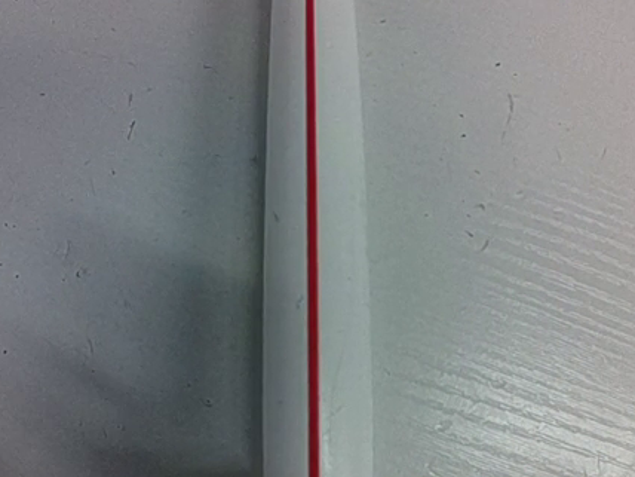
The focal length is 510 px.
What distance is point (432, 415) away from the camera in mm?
119

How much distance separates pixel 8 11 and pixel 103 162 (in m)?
0.106

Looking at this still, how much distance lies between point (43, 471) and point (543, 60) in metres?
0.200

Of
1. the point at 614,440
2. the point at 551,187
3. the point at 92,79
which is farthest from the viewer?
the point at 92,79

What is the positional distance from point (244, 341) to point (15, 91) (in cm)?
13.1

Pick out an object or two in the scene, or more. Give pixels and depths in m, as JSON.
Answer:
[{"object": "red-striped white pipe", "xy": [315, 226], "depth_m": 0.136}, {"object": "tabletop", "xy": [589, 302], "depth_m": 0.123}]

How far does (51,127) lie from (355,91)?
4.06 inches

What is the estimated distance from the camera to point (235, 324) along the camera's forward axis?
0.131m

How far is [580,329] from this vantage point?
0.121 m

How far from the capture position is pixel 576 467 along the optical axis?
0.111 m

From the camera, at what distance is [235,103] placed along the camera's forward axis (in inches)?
5.91

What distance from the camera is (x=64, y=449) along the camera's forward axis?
0.407ft

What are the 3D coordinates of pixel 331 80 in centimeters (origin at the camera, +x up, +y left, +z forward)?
(4.8, -0.4, 14.9)

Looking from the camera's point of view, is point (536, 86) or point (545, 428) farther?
point (536, 86)

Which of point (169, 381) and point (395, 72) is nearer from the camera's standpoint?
point (169, 381)

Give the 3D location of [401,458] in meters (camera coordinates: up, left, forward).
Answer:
(-0.054, -0.021, 0.117)

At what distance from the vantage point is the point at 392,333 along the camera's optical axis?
0.413ft

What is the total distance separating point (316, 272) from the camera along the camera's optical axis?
132mm
